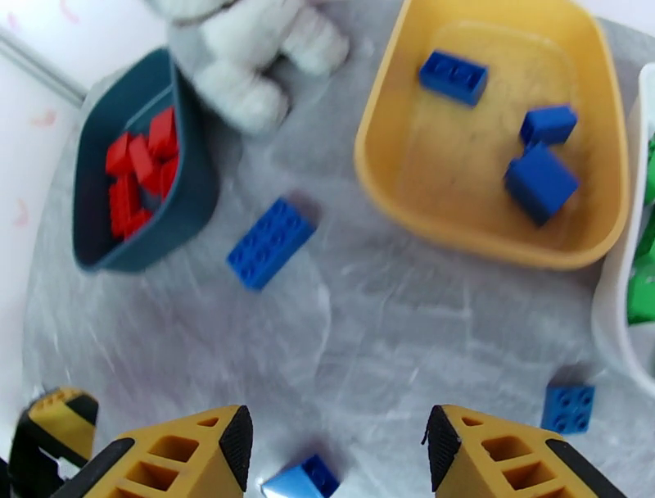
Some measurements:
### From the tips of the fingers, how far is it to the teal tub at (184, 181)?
21cm

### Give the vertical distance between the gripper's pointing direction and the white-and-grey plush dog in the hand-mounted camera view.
up by 11cm

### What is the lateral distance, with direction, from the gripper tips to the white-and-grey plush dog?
left by 7cm

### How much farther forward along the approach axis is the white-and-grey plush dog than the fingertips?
23cm

